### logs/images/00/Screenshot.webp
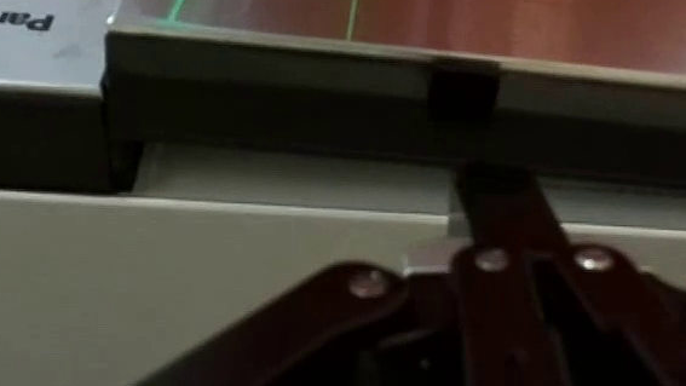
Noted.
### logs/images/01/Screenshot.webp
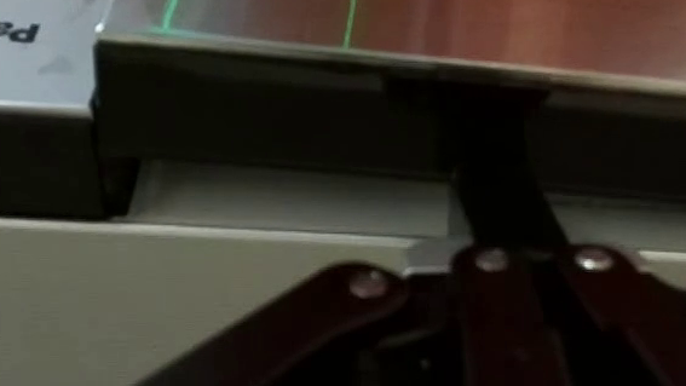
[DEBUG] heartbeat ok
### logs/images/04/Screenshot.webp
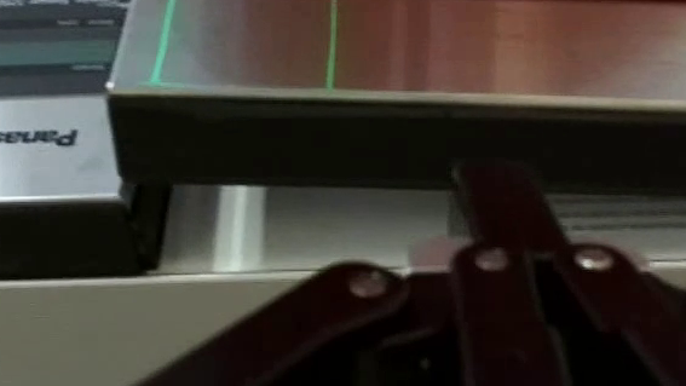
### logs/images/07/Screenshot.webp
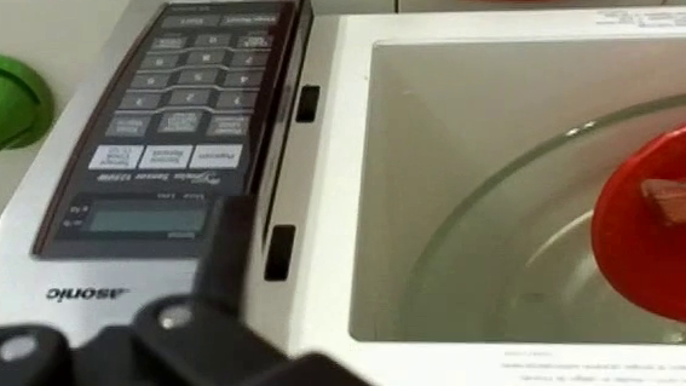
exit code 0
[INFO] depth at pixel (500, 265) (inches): 21.6
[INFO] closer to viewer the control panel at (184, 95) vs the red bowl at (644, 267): control panel
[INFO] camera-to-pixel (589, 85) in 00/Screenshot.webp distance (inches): 7.1
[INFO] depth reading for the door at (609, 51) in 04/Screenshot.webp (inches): 8.4
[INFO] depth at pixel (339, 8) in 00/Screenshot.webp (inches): 7.2
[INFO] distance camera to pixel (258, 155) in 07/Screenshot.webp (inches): 13.9
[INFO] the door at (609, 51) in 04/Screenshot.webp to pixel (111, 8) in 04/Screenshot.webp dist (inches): 5.9
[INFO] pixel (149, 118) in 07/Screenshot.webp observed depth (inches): 14.3
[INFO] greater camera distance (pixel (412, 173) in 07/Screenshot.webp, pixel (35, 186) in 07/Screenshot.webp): pixel (412, 173) in 07/Screenshot.webp
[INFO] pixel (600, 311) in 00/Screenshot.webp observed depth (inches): 4.6
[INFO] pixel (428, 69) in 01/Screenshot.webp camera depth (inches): 6.2
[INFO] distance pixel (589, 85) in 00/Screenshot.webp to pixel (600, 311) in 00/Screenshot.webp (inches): 3.0
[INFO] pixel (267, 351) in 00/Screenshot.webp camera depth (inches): 4.2
